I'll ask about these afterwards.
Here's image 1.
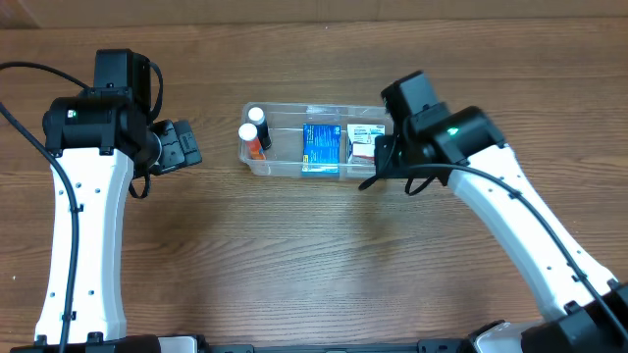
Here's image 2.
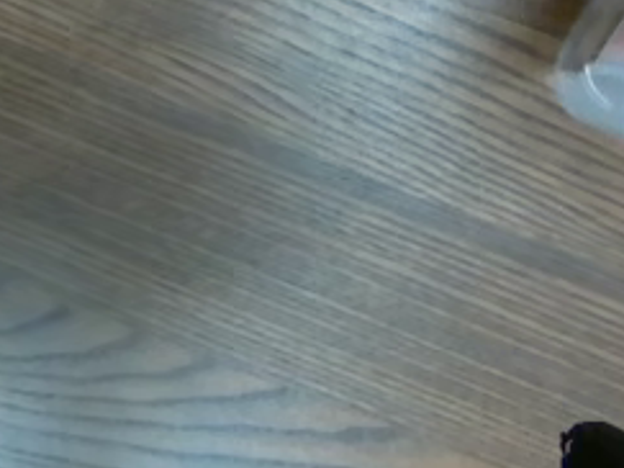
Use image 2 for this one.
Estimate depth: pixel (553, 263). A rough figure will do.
Roughly 35 centimetres from the viewpoint.
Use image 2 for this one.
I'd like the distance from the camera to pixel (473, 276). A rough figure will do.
Estimated at 34 centimetres.
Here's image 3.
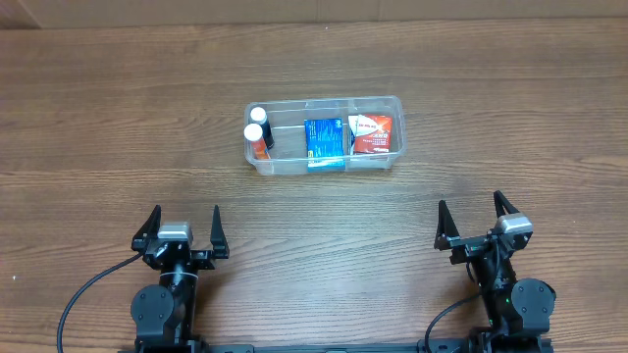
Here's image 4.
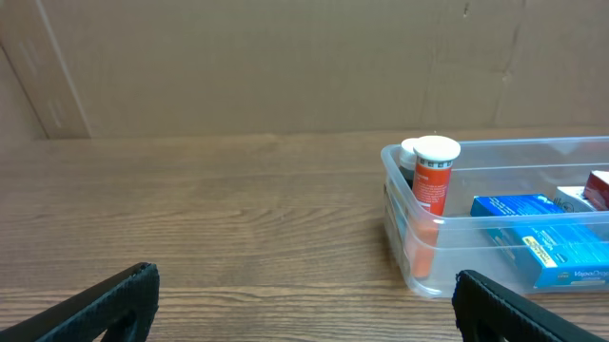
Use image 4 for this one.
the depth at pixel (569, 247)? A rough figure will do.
28 centimetres from the camera.
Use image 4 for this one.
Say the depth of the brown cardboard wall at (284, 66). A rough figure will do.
Roughly 56 centimetres.
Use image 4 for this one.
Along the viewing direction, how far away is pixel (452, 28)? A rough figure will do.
Close to 54 centimetres.
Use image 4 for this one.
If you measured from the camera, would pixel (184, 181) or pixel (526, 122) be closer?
Pixel (184, 181), it seems.
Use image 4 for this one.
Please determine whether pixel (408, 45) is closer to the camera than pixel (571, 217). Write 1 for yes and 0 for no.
0
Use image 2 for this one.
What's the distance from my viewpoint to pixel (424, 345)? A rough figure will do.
Approximately 35 centimetres.
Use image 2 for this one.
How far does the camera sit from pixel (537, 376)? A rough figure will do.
Its depth is about 36 centimetres.
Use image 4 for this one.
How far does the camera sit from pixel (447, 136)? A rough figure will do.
Depth: 59 centimetres.
